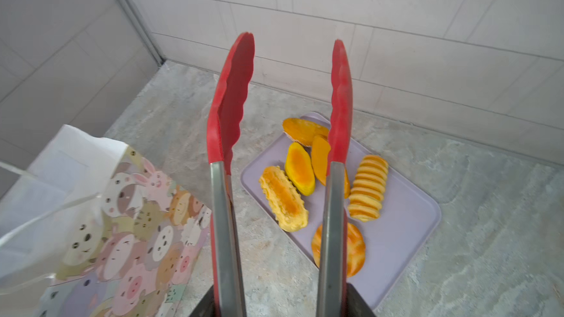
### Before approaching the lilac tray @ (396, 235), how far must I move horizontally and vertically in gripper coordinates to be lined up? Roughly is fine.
24 cm to the right / 22 cm down

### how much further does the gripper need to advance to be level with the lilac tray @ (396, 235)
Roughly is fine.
28 cm

